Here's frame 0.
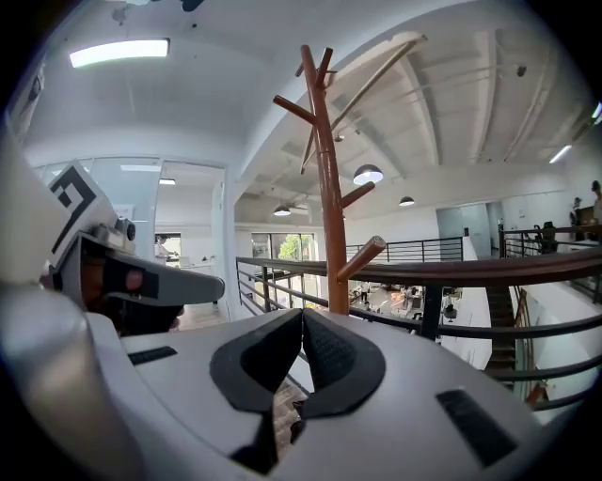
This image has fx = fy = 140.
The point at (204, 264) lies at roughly three hundred nineteen centimetres from the camera.
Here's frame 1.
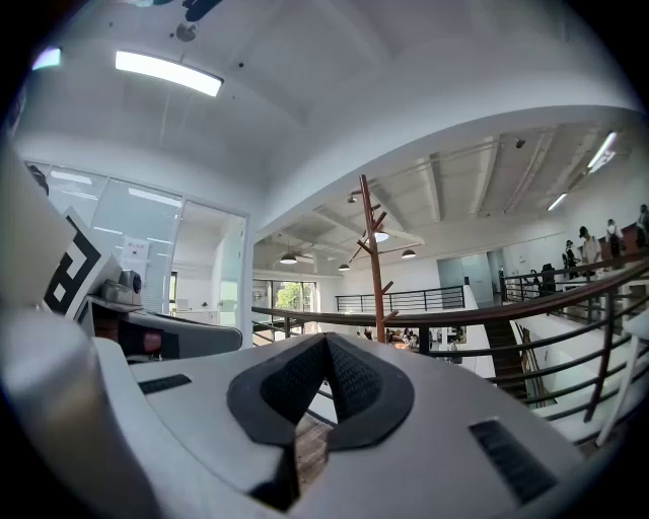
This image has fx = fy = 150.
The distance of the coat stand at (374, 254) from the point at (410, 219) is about five hundred thirty centimetres.
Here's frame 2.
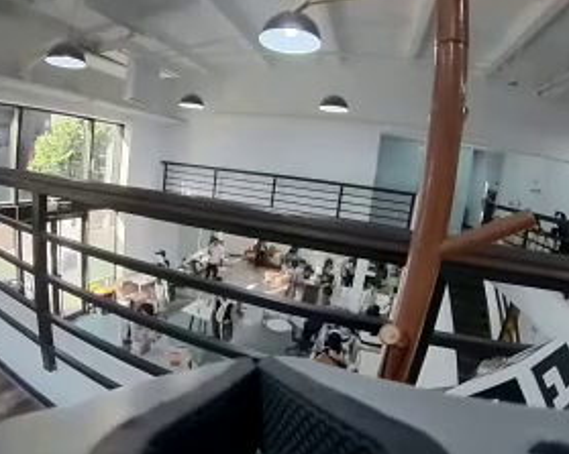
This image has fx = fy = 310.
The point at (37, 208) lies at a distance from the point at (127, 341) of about three hundred sixty-one centimetres.
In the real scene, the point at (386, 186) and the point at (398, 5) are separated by three hundred twenty-nine centimetres, point to point.
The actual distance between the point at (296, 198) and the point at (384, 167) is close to one hundred eighty-five centimetres.
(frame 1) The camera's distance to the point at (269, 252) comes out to five hundred thirty-eight centimetres.
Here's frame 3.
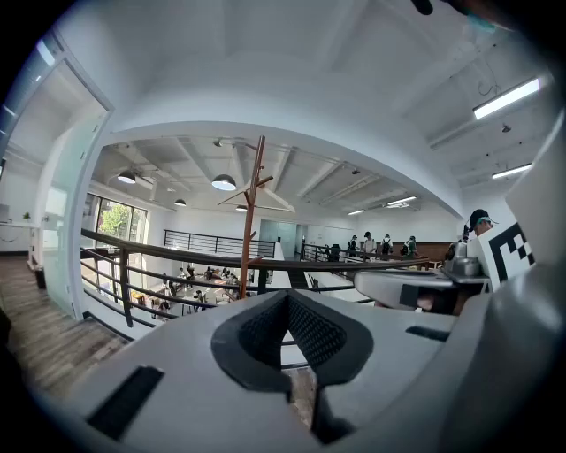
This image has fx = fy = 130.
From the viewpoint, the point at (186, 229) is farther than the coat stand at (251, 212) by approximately four hundred eighty-eight centimetres.
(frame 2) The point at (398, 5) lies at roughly three hundred fifty-five centimetres from the camera.
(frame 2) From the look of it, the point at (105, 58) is three hundred seventy-one centimetres from the camera.
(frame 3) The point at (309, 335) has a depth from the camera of seven centimetres.
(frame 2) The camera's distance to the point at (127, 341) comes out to three hundred ninety centimetres.
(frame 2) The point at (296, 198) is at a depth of six hundred twenty-nine centimetres.
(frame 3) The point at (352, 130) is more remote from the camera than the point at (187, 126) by twenty-seven centimetres.
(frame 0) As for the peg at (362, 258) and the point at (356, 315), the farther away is the point at (356, 315).
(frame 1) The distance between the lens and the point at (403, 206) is four hundred twenty-six centimetres.
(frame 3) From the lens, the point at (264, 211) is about six hundred thirty-six centimetres away.
